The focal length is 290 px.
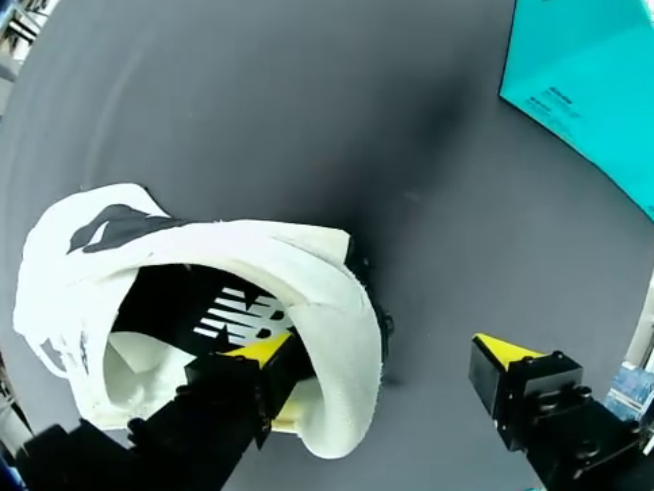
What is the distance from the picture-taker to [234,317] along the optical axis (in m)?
0.140

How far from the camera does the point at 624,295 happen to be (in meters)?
0.183

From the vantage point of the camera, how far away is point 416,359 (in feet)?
0.610

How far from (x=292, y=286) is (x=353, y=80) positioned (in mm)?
146

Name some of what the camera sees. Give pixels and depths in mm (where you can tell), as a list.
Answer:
- teal box (622, 52)
- shoe (204, 273): 140 mm

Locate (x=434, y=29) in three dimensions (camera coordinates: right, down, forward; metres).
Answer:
(0.072, -0.165, 0.158)

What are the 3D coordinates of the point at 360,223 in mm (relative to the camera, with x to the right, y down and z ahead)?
(20, -13, 175)

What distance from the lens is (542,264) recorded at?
0.585ft

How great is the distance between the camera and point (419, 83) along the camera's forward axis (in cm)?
16.4

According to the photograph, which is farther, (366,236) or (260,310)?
(366,236)

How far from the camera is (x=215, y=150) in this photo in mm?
171

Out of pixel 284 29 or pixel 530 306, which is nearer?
pixel 284 29

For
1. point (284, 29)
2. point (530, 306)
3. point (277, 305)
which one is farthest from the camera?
point (530, 306)

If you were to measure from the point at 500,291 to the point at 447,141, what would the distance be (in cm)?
11.7

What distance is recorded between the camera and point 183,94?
0.166 metres

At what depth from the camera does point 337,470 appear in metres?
0.200

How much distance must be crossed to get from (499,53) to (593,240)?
192 millimetres

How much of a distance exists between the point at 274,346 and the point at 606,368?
1.249 feet
